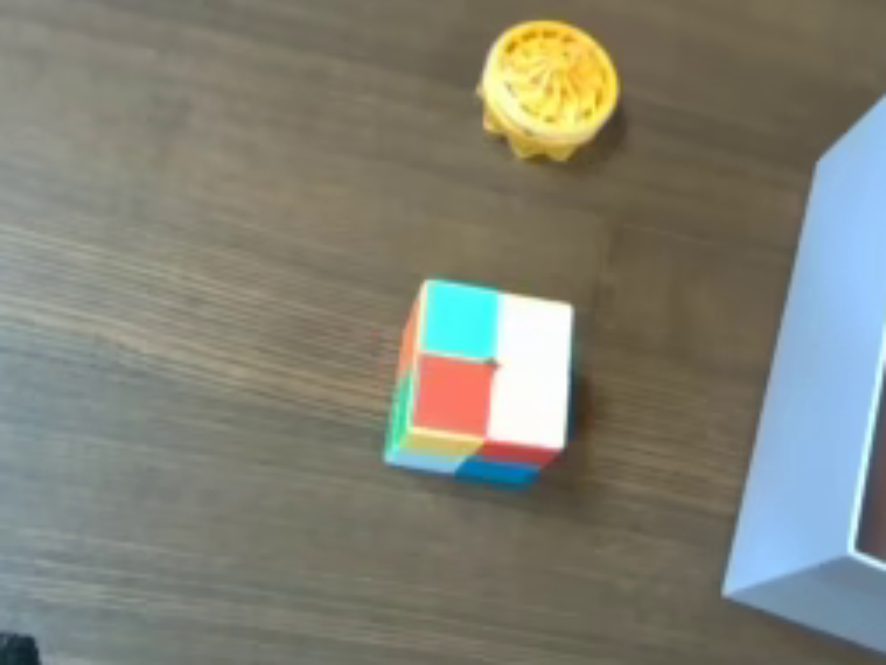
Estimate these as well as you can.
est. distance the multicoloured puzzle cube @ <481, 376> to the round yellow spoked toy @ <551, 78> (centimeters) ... 13.5
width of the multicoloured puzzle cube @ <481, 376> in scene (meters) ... 0.053
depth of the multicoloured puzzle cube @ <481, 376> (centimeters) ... 35.3
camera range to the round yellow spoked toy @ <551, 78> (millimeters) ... 433
